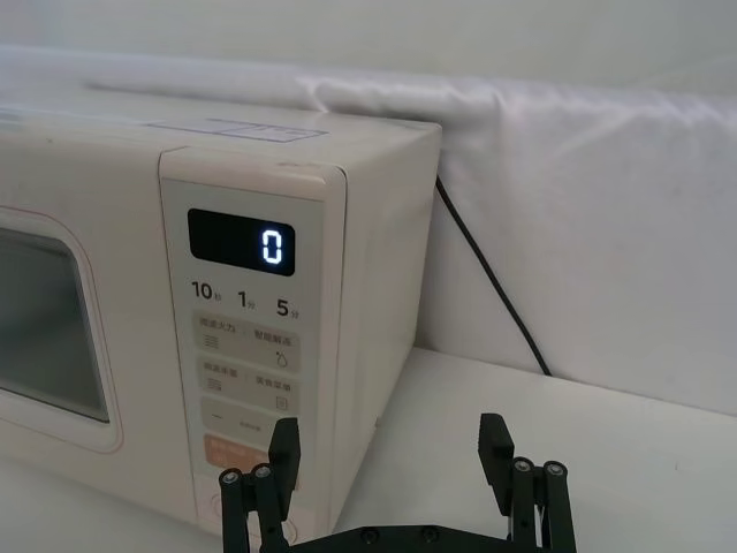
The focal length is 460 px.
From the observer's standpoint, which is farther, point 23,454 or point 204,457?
point 23,454

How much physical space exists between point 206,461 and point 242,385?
0.068 m

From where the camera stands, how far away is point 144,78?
0.501m

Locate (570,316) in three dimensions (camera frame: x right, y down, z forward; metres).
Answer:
(0.207, 0.034, 0.471)

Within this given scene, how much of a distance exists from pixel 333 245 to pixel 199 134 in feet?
0.358

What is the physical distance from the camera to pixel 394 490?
1.150 feet

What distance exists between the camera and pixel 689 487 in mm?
371

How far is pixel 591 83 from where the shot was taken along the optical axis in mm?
486

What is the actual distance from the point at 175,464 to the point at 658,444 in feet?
1.353

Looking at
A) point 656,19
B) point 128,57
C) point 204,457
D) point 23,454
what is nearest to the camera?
point 204,457

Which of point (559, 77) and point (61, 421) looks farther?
point (559, 77)

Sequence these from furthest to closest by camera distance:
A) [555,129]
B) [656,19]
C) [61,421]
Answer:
[656,19]
[555,129]
[61,421]

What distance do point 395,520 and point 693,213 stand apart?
36.1 cm

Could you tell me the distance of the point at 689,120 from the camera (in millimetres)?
373

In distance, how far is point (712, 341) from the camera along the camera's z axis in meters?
0.434

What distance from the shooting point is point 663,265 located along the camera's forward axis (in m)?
0.421

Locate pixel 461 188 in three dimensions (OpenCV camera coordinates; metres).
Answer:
(0.089, -0.095, 0.452)

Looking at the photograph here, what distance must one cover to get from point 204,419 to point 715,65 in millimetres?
561

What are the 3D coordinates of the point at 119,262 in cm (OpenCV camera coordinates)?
(-12.6, -1.1, 22.5)

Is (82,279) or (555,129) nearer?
(82,279)

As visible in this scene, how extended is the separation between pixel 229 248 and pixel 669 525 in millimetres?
372

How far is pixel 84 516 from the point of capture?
1.012 feet

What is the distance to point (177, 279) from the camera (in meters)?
0.217
